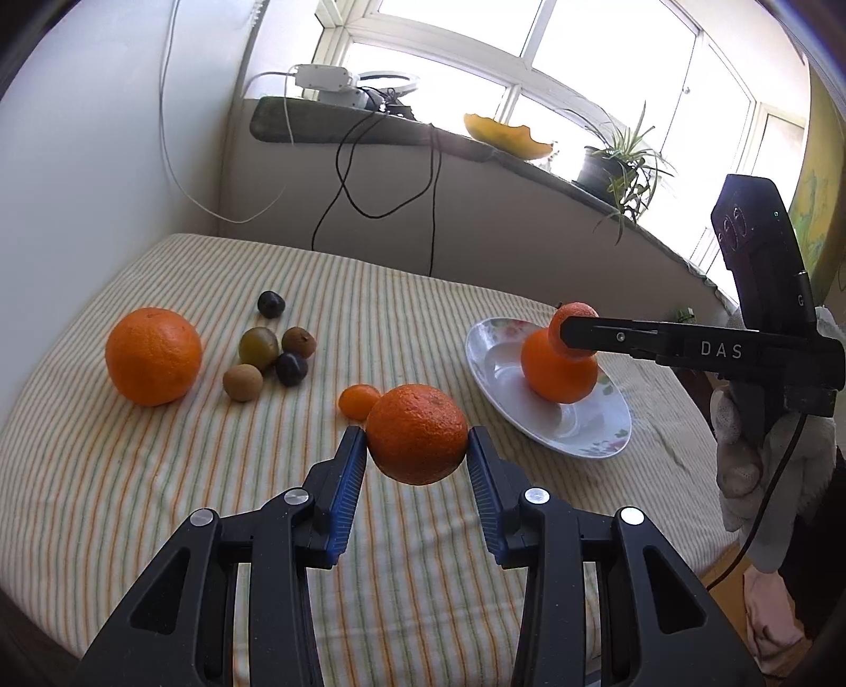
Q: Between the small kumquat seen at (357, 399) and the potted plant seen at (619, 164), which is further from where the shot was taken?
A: The potted plant is further.
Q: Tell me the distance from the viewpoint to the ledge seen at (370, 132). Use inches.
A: 17.0 inches.
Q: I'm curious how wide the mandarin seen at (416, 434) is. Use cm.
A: Looks like 3.6 centimeters.
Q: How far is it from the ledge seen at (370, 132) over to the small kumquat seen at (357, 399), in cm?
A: Close to 44.3 centimeters.
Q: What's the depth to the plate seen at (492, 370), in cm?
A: Approximately 28.4 centimeters.
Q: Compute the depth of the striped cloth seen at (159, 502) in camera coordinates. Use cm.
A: 12.0 centimeters from the camera.
